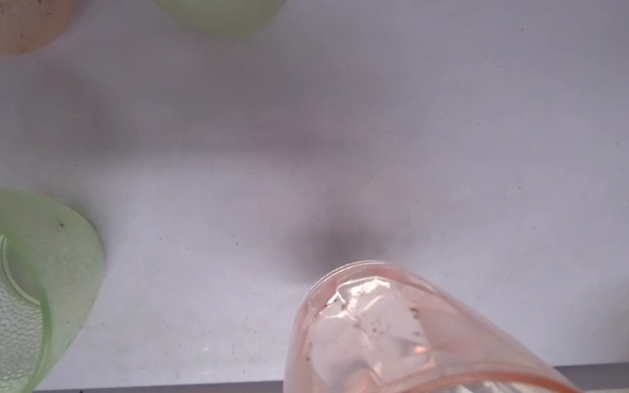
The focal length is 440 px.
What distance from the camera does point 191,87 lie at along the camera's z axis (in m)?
0.20

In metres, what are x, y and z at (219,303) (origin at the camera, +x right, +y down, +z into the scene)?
(-0.046, 0.049, 0.204)

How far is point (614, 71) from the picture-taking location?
8.39 inches

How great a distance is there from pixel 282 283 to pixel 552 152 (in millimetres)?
136

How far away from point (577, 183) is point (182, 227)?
0.605 ft

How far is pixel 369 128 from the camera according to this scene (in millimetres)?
204

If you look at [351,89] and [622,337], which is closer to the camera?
[351,89]

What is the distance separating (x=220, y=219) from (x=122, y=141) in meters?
0.05

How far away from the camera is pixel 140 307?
200 millimetres

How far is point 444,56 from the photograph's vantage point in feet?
0.67

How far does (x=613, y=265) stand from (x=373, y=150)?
129mm

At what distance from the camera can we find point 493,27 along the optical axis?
8.11 inches

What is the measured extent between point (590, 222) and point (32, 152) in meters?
0.26

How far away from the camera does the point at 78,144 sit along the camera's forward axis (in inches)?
7.53

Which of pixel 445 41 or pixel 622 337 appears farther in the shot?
pixel 622 337

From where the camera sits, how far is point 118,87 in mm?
191

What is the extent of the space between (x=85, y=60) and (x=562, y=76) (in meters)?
0.21

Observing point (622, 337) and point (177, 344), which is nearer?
point (177, 344)

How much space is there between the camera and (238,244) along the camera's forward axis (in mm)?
202

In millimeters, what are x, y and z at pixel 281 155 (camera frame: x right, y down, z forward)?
(-16, -16, 201)

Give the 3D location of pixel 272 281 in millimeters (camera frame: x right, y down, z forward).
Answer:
(-21, 39, 206)
